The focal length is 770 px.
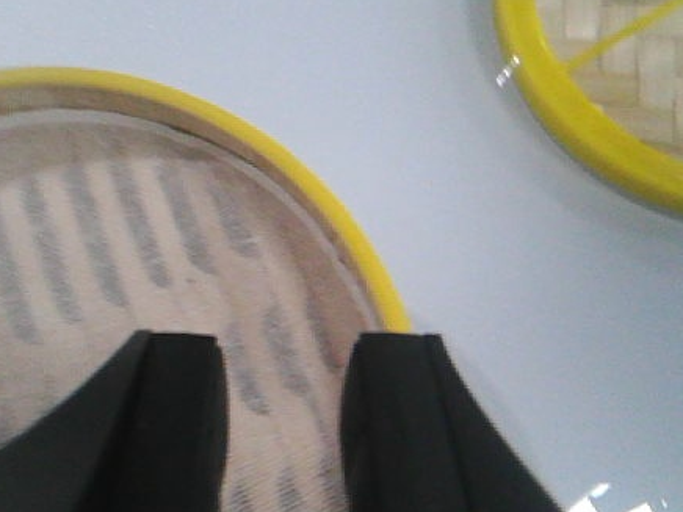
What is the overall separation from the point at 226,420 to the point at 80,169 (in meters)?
0.18

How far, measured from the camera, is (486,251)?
0.35m

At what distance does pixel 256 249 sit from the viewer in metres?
0.27

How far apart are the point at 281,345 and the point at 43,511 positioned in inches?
7.77

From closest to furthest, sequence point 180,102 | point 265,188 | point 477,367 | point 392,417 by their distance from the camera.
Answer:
1. point 392,417
2. point 180,102
3. point 265,188
4. point 477,367

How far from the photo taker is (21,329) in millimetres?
261

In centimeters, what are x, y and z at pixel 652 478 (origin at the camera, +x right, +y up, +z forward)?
(12.7, -9.1, 33.6)

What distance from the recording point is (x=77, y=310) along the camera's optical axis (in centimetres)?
26.3

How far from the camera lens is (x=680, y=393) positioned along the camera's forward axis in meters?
0.35

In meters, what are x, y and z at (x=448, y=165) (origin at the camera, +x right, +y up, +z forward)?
(0.050, 0.043, 0.364)

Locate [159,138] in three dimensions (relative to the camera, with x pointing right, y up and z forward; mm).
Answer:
(-66, 42, 272)

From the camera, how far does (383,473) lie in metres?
0.09

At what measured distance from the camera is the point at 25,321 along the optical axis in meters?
0.26

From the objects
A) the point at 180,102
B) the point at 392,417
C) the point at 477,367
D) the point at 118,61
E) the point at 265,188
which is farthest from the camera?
the point at 118,61

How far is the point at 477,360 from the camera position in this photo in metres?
0.34

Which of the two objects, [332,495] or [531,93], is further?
[531,93]

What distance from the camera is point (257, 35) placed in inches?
14.75

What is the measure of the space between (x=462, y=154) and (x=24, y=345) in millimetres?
213

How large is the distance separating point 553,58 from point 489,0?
0.05 meters

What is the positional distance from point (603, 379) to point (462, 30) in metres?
0.18

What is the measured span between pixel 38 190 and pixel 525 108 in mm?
228

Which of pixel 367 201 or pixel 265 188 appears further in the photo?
pixel 367 201

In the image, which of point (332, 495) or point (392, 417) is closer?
point (392, 417)
